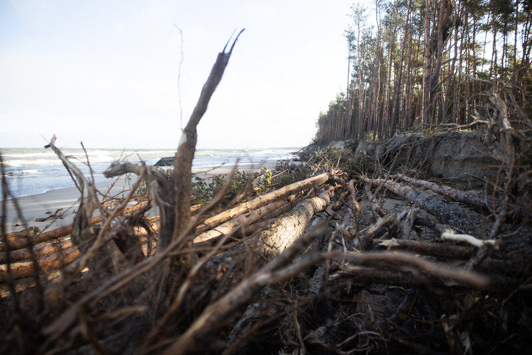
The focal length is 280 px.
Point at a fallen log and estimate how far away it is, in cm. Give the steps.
Position in the image: (265, 201)
Opposite edges: (198, 227), (329, 174)
Apparent size = sqrt((329 - 198)**2 + (227 - 174)**2) = 141 px
True size ~ 250.0 cm
Distance = focal length * true size / apparent size = 280 * 250.0 / 141 = 496.5 cm
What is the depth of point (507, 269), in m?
2.309
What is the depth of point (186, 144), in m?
2.491
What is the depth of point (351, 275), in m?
2.520
